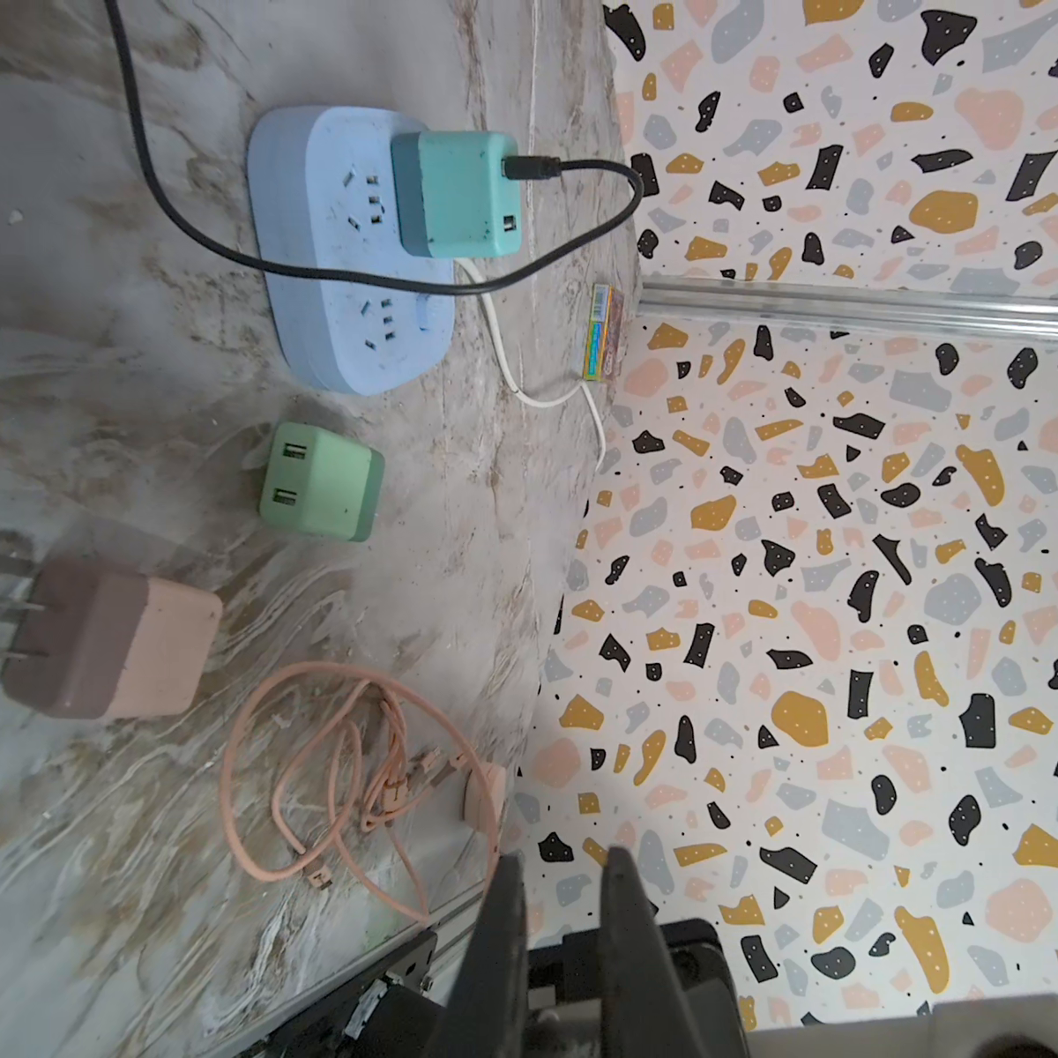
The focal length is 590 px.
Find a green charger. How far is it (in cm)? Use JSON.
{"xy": [318, 481], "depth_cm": 24.0}
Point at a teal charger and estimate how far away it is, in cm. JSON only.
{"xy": [458, 194], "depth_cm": 23.2}
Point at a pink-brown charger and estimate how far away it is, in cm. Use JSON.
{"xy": [109, 641], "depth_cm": 16.9}
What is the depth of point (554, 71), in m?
0.425
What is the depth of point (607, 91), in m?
0.533
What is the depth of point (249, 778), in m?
0.269
